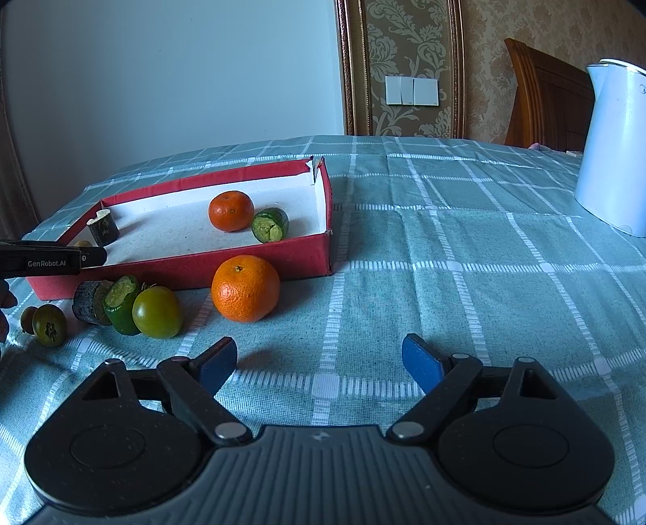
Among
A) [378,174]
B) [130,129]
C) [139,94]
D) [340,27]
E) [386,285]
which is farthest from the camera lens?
[130,129]

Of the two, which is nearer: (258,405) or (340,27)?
(258,405)

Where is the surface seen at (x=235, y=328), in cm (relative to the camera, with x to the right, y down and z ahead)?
(-5.4, 3.8, 18.3)

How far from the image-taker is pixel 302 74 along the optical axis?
760 mm

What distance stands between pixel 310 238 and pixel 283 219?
0.06 meters

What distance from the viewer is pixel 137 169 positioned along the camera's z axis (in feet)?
2.06

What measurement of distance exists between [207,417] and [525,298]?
0.694 ft

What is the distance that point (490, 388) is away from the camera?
3.15 inches

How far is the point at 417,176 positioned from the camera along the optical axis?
38.1 centimetres

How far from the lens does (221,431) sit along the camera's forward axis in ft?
0.18

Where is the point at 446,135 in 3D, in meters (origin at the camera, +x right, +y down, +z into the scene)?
(0.410, -0.435, 0.852)

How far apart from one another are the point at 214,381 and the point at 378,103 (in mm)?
872

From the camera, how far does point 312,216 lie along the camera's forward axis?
0.975 feet

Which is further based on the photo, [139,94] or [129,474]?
[139,94]

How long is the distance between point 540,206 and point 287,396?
36.3cm

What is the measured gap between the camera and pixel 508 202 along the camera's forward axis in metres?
0.31

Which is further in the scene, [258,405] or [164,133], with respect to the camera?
[164,133]

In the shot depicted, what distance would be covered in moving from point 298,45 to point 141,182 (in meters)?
0.60

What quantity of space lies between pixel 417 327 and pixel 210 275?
0.479 feet

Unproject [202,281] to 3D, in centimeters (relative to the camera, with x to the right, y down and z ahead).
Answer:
(-8.8, 0.9, 21.3)

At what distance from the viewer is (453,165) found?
1.388ft

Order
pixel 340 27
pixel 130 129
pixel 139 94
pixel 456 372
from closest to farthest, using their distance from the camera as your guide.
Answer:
pixel 456 372
pixel 340 27
pixel 139 94
pixel 130 129

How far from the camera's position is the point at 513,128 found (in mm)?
846
